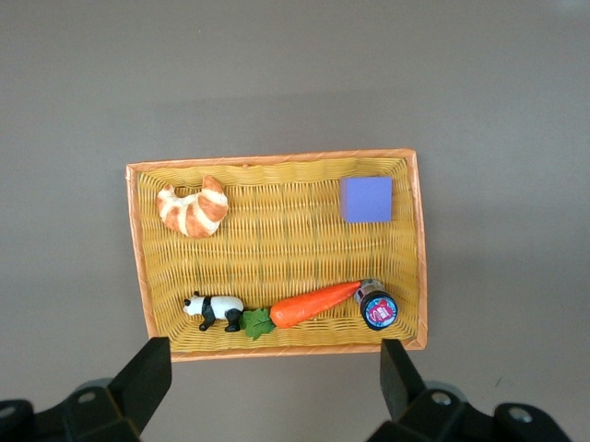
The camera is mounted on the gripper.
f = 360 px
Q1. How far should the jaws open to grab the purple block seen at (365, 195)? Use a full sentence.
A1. The estimated width of the purple block seen at (365, 195) is 7.0 cm.

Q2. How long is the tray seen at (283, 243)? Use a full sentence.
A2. Taking its longest dimension, the tray seen at (283, 243) measures about 39.6 cm.

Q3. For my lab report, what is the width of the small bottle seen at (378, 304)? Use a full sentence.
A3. For the small bottle seen at (378, 304), the width is 4.4 cm.

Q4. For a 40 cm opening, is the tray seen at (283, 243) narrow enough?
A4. yes

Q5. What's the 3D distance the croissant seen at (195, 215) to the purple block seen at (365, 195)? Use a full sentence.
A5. Taking depth into account, the croissant seen at (195, 215) and the purple block seen at (365, 195) are 23.5 cm apart.

